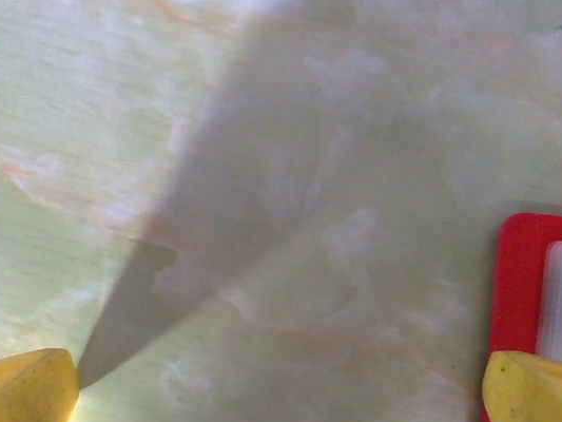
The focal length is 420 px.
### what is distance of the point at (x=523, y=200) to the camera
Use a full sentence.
The z-distance from the camera to the point at (x=523, y=200) is 4.2 in.

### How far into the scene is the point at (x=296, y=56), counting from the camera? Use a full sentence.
In this image, the depth of the point at (x=296, y=56) is roughly 3.9 in.

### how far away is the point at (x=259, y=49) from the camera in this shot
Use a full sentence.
Looking through the camera, the point at (x=259, y=49) is about 3.9 in away.

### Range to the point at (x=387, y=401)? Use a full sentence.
The estimated depth of the point at (x=387, y=401) from the camera is 4.0 in.

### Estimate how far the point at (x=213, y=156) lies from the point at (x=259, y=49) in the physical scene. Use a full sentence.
Measured point to point, the point at (x=259, y=49) and the point at (x=213, y=156) are 1.1 in apart.

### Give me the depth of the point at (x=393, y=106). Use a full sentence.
The photo places the point at (x=393, y=106) at a depth of 4.0 in.

